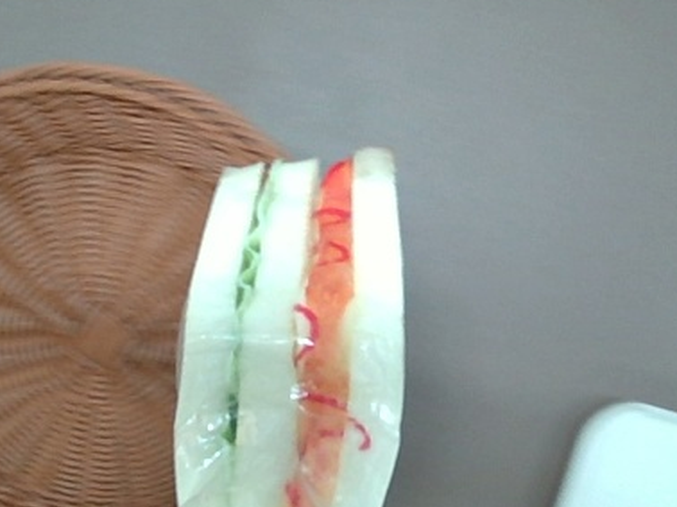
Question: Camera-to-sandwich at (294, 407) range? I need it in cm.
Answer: 13.6 cm

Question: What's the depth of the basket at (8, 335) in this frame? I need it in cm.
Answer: 40.2 cm

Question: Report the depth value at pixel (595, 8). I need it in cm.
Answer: 42.0 cm

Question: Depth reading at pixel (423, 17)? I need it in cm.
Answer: 41.7 cm

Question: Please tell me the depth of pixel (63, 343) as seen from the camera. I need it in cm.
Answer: 40.1 cm

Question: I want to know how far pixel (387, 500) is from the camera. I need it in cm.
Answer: 42.2 cm

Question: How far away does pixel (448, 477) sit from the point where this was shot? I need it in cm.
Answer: 42.3 cm

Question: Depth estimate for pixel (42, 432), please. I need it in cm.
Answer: 40.1 cm

